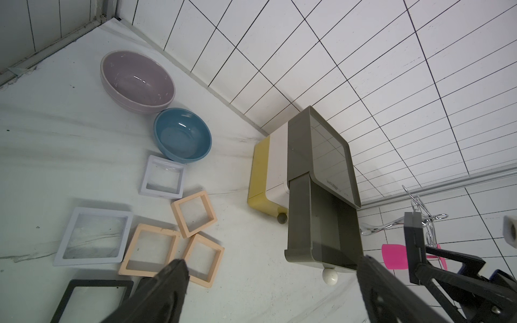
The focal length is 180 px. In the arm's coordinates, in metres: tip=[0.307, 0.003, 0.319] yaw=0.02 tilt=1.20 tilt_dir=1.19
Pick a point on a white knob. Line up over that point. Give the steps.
White knob: pixel (329, 271)
Spot straight below the gripper: (131, 277)
Offset right in the image ≈ 0.295 m
Offset up in the image ≈ 0.010 m
Image right, in the arm's axes = (cos(yaw), sin(yaw)) = (cos(0.02), sin(0.02)) = (1.000, 0.020)
Image up, in the arm's axes = (-sin(yaw), cos(yaw)) = (-0.020, 1.000)
Move = offset right × image right + offset up × image up = 0.295 × (1.000, 0.020) + 0.010 × (-0.020, 1.000) = (0.295, 0.016) m
Goal = tip + move = (0.307, 0.003) + (0.295, 0.016) = (0.602, 0.019) m
Length of the move = √(0.295² + 0.016²) = 0.295 m
Lined up before moving (within 0.02 m)? 0.295 ≥ 0.02, so no
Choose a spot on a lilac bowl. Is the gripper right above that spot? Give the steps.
Lilac bowl: pixel (137, 82)
Spot straight below the gripper: (131, 277)
Offset right in the image ≈ -0.103 m (measured in the arm's xy plane; from this camera angle, the point appears right of the landing spot)
Offset up in the image ≈ 0.331 m
Image right, in the arm's axes = (cos(yaw), sin(yaw)) = (cos(0.02), sin(0.02)) = (1.000, 0.020)
Image up, in the arm's axes = (-sin(yaw), cos(yaw)) = (-0.020, 1.000)
Move = offset right × image right + offset up × image up = -0.103 × (1.000, 0.020) + 0.331 × (-0.020, 1.000) = (-0.110, 0.329) m
Goal = tip + move = (0.307, 0.003) + (-0.110, 0.329) = (0.197, 0.332) m
Length of the move = √((-0.110)² + 0.329²) = 0.347 m
Lined up (within 0.02 m)? 0.347 ≥ 0.02, so no
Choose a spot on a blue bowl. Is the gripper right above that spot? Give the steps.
Blue bowl: pixel (182, 132)
Spot straight below the gripper: (131, 277)
Offset right in the image ≈ 0.009 m
Offset up in the image ≈ 0.270 m
Image right, in the arm's axes = (cos(yaw), sin(yaw)) = (cos(0.02), sin(0.02)) = (1.000, 0.020)
Image up, in the arm's axes = (-sin(yaw), cos(yaw)) = (-0.020, 1.000)
Move = offset right × image right + offset up × image up = 0.009 × (1.000, 0.020) + 0.270 × (-0.020, 1.000) = (0.004, 0.270) m
Goal = tip + move = (0.307, 0.003) + (0.004, 0.270) = (0.311, 0.273) m
Length of the move = √(0.004² + 0.270²) = 0.270 m
Lined up (within 0.02 m)? 0.270 ≥ 0.02, so no
